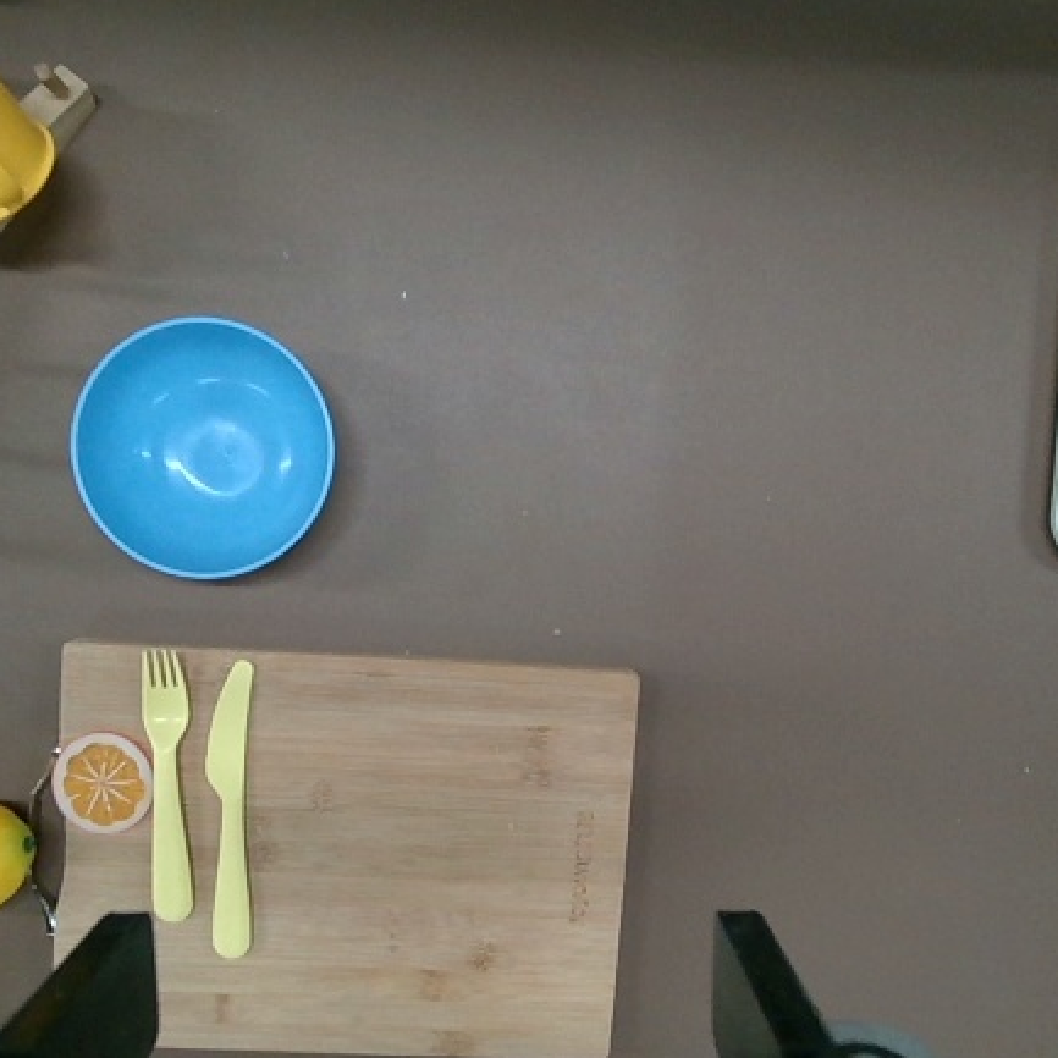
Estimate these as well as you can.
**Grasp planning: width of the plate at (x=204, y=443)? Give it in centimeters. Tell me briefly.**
Roughly 13.3 cm.

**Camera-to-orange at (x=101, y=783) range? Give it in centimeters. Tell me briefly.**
53.3 cm from the camera.

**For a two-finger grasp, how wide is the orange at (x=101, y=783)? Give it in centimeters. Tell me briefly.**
5.7 cm, roughly.

